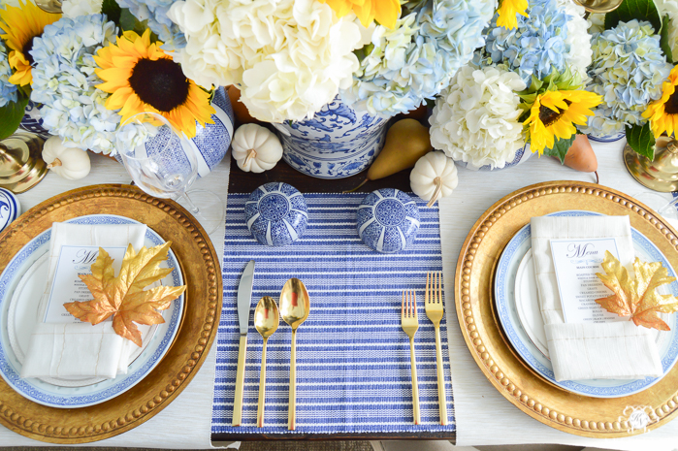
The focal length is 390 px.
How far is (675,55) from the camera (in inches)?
23.6

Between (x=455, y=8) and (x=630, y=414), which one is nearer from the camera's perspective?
(x=455, y=8)

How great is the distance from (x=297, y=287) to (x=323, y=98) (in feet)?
1.25

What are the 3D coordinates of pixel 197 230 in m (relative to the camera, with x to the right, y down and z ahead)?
(-0.26, 0.01, 0.71)

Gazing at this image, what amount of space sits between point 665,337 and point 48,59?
1.02 meters

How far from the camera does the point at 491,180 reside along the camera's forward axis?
771 millimetres

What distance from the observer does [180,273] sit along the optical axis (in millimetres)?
664

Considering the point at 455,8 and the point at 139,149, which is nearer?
the point at 455,8

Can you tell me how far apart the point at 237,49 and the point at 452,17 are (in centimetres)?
22

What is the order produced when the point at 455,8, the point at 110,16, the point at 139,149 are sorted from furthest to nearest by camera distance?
the point at 139,149, the point at 110,16, the point at 455,8

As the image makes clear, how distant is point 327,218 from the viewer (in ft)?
2.46

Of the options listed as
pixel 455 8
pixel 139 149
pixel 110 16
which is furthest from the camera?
pixel 139 149

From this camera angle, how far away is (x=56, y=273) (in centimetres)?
65

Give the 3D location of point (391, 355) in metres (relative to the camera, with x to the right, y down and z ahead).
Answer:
(0.09, 0.22, 0.66)

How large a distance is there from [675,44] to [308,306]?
0.72 meters

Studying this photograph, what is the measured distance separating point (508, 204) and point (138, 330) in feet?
2.22

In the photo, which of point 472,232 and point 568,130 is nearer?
point 568,130

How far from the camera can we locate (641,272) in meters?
0.64

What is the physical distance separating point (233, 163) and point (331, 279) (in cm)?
31

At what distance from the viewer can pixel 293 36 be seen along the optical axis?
361 millimetres

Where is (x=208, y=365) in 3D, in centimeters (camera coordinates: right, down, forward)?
(-22, 23, 64)

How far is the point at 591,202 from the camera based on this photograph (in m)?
0.73

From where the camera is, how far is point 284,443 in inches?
47.1
